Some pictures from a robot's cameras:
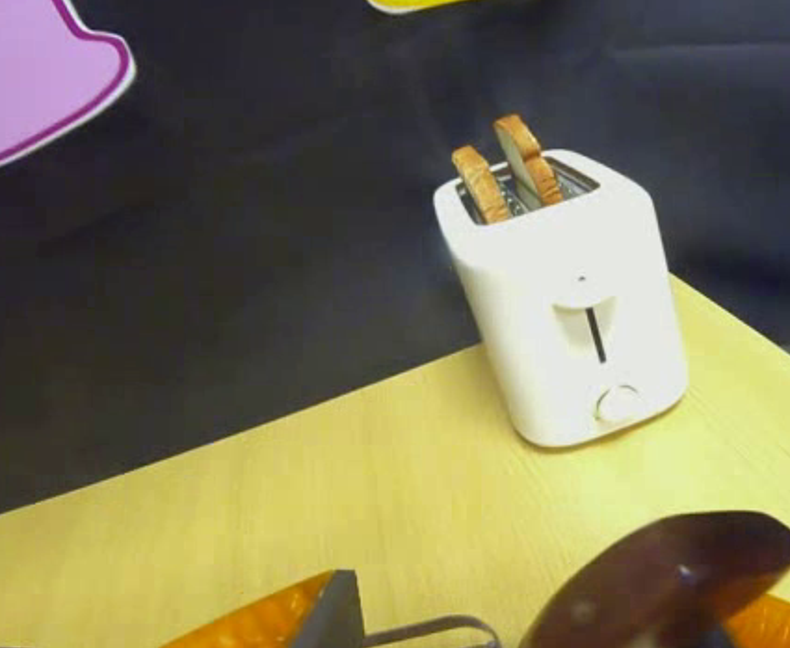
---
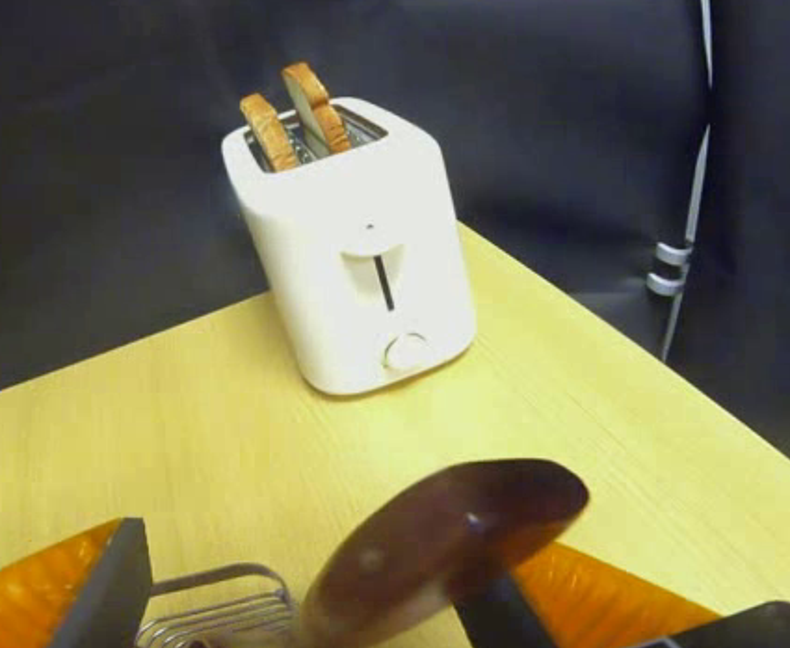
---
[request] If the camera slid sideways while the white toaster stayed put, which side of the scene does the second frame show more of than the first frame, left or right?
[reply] right
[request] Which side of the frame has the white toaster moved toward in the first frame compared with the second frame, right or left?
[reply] right
